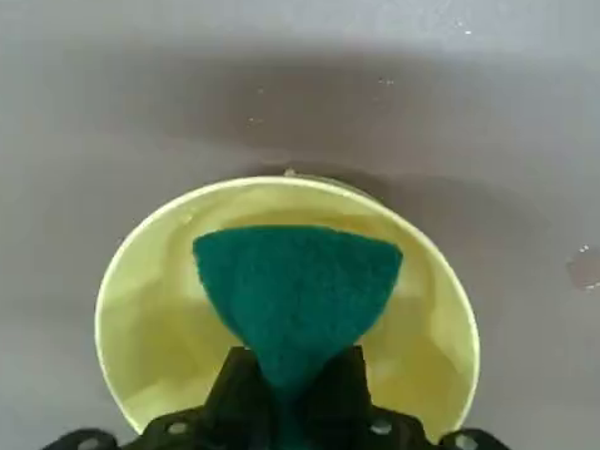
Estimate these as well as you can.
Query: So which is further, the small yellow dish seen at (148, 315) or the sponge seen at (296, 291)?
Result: the small yellow dish
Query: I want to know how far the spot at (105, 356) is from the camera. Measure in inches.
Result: 6.1 inches
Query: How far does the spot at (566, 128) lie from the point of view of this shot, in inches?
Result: 6.3 inches
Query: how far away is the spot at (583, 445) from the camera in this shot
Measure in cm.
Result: 20.1 centimeters
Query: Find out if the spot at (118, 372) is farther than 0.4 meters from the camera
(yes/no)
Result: no
